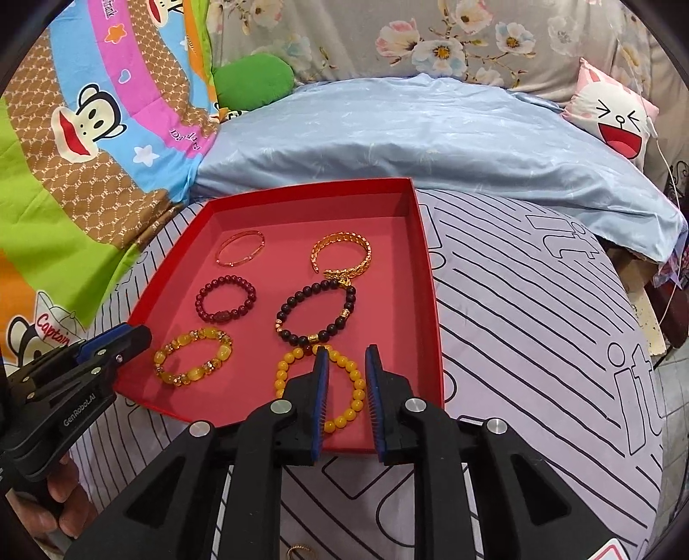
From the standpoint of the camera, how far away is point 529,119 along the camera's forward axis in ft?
1.63

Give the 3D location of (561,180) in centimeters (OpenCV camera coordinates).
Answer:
(36.1, -18.4, 30.9)

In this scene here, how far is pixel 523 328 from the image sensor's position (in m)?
0.17

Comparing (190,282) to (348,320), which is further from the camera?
(190,282)

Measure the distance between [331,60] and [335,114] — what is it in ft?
2.00

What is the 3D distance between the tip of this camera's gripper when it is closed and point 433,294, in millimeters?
63

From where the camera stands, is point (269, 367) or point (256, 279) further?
point (256, 279)

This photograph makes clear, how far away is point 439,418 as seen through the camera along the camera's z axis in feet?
0.23

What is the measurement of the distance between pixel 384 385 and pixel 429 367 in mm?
67

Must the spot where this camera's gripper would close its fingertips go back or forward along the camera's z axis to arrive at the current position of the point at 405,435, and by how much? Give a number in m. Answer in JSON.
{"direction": "back", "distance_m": 0.060}

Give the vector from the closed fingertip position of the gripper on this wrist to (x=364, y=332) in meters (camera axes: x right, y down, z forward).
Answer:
(0.012, -0.005, 0.067)

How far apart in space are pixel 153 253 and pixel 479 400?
0.44 m

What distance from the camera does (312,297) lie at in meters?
0.23

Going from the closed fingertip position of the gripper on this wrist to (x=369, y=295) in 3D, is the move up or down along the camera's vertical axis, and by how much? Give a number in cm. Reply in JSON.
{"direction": "up", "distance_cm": 3.2}

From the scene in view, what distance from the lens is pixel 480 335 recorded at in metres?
0.18

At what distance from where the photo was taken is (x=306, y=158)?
1.311ft

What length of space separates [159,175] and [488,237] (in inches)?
23.00

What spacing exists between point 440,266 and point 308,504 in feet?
0.70

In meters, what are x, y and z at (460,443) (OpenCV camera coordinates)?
(0.035, 0.046, 0.066)

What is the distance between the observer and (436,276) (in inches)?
8.74

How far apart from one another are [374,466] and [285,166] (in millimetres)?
440

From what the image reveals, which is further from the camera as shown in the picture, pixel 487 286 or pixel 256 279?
pixel 256 279

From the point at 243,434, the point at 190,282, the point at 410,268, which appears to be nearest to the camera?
the point at 243,434

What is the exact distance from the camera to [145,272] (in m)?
0.30

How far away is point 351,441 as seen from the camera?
14.5 cm

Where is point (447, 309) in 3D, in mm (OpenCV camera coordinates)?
(80, 15, 199)

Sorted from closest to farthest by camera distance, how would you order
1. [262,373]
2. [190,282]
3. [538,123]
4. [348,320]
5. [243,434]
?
1. [243,434]
2. [262,373]
3. [348,320]
4. [190,282]
5. [538,123]
